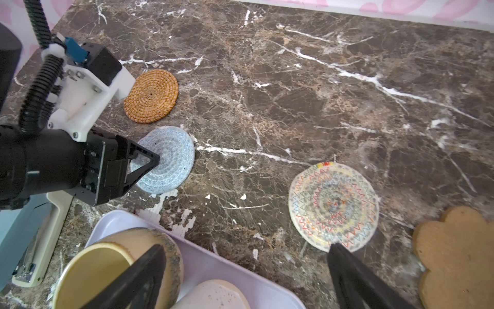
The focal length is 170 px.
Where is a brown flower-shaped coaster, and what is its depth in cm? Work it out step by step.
Pixel: (151, 98)
Edges: (138, 122), (166, 71)
Size in pixels = √((166 - 138)² + (122 - 71)²) = 58 px
Real size ≈ 10.5 cm
Distance = focal length × real size / size in pixels = 170 × 10.5 / 58 = 30.8 cm
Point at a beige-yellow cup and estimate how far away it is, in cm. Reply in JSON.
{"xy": [100, 263], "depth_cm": 17.9}
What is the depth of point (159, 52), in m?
0.353
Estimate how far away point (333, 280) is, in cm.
8.8
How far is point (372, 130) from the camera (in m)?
0.245
